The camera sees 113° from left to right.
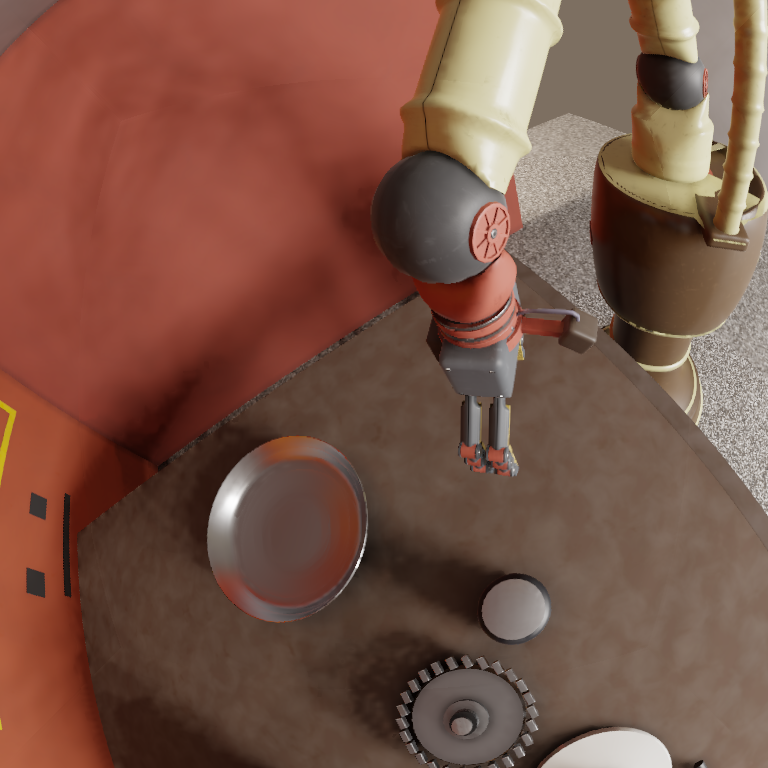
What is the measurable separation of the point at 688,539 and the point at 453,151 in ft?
1.847

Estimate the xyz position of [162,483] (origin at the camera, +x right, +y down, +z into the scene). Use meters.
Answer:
(-0.536, 0.241, 0.817)

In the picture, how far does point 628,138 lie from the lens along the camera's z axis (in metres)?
0.597

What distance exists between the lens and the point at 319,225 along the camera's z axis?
1.485 metres

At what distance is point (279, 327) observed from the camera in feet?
5.762

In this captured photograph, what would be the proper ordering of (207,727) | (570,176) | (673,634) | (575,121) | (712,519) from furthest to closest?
(575,121) > (570,176) > (207,727) > (712,519) > (673,634)

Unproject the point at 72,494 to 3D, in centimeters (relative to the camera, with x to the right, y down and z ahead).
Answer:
(-137.0, 48.6, 128.1)

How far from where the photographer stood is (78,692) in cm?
72.1

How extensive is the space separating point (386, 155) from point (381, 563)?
56.84 inches

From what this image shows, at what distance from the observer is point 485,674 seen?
1.305 ft

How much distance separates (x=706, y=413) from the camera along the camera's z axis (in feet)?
3.632

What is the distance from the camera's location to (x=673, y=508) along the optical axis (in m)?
0.430

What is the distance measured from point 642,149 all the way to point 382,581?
0.847m

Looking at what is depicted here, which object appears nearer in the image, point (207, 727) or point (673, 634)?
point (673, 634)

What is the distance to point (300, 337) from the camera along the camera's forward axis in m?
1.851

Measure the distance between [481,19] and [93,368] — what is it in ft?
6.161

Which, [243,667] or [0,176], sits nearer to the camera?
[243,667]

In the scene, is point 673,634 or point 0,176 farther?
point 0,176

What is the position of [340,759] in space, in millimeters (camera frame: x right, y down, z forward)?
(-66, 571, 393)

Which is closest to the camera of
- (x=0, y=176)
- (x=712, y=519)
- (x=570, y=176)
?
(x=712, y=519)

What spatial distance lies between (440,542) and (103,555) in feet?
2.903

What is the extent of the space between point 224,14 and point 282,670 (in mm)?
1691

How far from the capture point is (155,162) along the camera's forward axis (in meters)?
1.022
